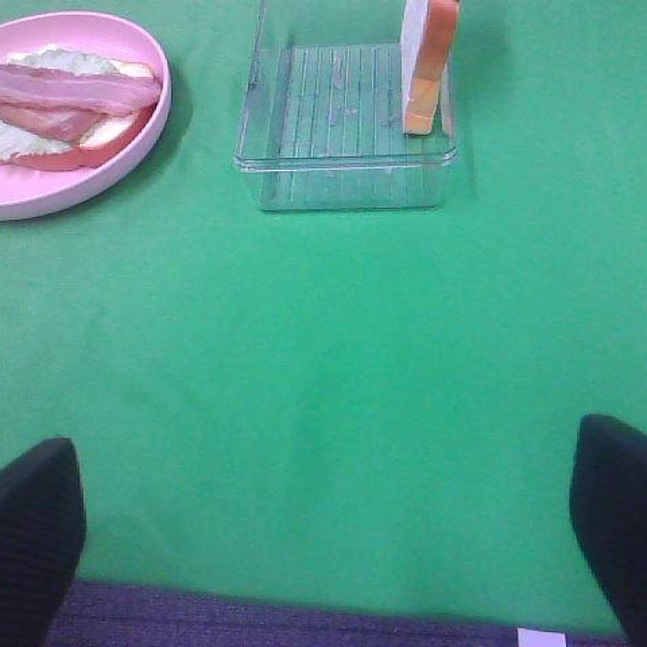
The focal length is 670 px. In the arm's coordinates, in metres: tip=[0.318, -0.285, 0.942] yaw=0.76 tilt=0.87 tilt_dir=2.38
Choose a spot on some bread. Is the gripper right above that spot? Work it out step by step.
Bread: pixel (429, 26)
Going straight down, the gripper lands at: (326, 594)
Gap right in the image ≈ 0.064 m
Gap up in the image ≈ 0.295 m
Image right, in the arm's axes = (cos(yaw), sin(yaw)) = (cos(0.76), sin(0.76)) = (0.725, 0.689)
Image up, in the arm's axes = (-sin(yaw), cos(yaw)) = (-0.689, 0.725)
Move = gap right * image right + gap up * image up = 0.064 * (0.725, 0.689) + 0.295 * (-0.689, 0.725) = (-0.157, 0.258) m
New position = tip + move = (0.318, -0.285) + (-0.157, 0.258) = (0.161, -0.027) m
Distance to move = sqrt((-0.157)^2 + 0.258^2) = 0.302 m
Lined up (within 0.02 m)? 0.302 >= 0.02, so no
